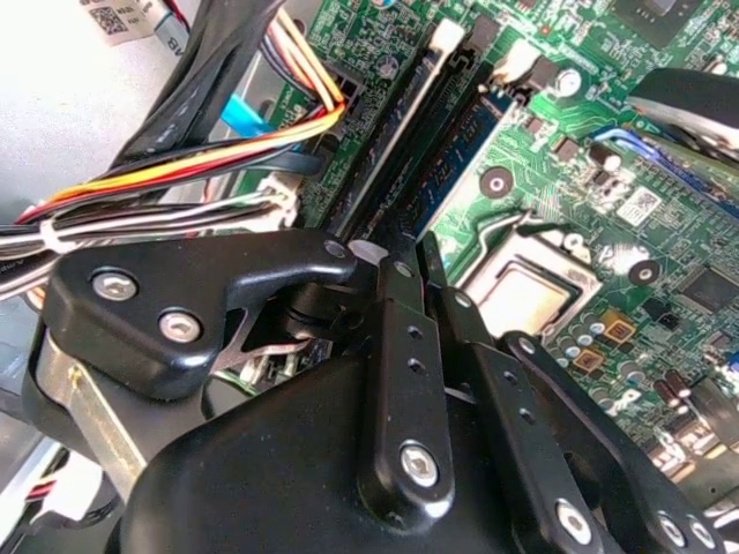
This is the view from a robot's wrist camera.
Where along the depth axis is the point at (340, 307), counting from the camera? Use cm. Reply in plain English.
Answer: I'd say 11.6cm.
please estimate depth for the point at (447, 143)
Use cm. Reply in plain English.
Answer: 14.5cm, roughly.
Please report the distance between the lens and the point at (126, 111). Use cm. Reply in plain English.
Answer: It's 16.9cm away.
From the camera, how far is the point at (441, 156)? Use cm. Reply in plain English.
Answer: About 14.7cm.
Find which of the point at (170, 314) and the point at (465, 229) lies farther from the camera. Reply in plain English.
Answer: Farther: the point at (465, 229)
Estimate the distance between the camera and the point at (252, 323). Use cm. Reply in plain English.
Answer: Depth: 10.2cm.
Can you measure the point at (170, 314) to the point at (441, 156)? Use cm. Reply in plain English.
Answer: Just about 10.2cm.
